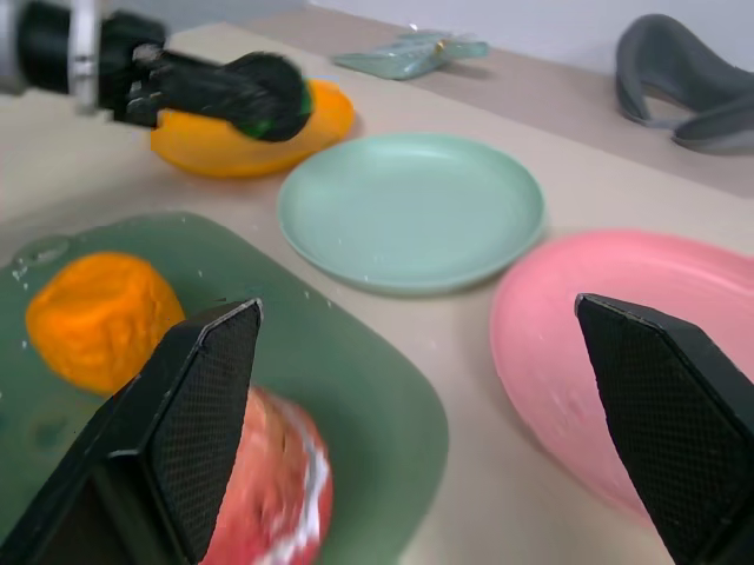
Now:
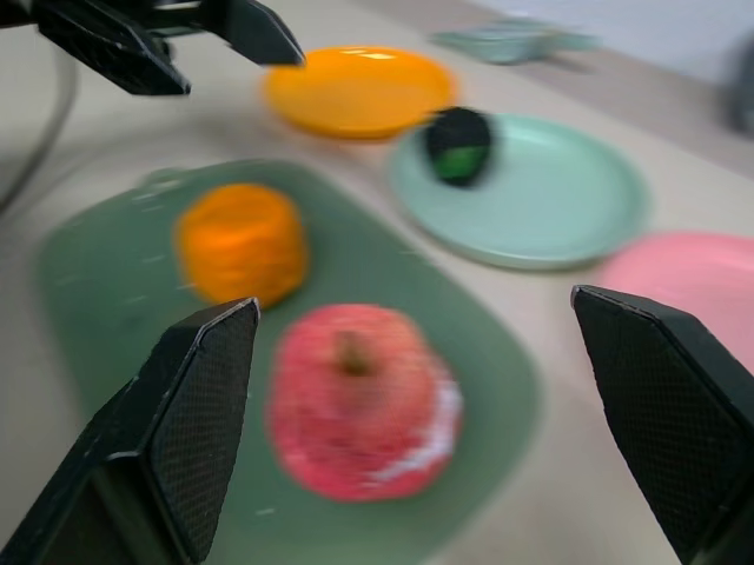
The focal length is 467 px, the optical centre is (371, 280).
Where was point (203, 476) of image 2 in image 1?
on the gripper
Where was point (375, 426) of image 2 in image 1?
[224, 524]
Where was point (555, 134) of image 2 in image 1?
[451, 146]
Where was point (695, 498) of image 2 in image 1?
on the gripper
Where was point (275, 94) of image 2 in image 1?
[166, 142]
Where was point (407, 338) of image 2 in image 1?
[259, 412]
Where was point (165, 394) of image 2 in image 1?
on the gripper
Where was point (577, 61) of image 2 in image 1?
[476, 68]
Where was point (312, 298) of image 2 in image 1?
hidden
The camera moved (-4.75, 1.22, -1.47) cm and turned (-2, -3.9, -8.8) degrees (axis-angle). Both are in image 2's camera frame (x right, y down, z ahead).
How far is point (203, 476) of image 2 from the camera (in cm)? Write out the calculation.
Match in image 1: it moves with the camera, so can't triangulate
Depth by eye ~ 6.8 cm
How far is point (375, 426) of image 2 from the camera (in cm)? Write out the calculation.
Match in image 1: (224, 524)
Lens distortion: small
Corrected for the turn = (224, 524) rotated by (2, 3.9, 8.8) degrees = (227, 477)
Shift in x = 227 - 375 = -148 px
Pixels from centre = 227 - 371 = -144 px
Depth = (focal length * move right - pixels from centre * move ahead) / shift = (467 * (-4.75) - (-144) * (-1.47)) / (-148) = (-2218.25 - 211.68) / (-148) = -2429.93 / (-148) = 16.4 cm
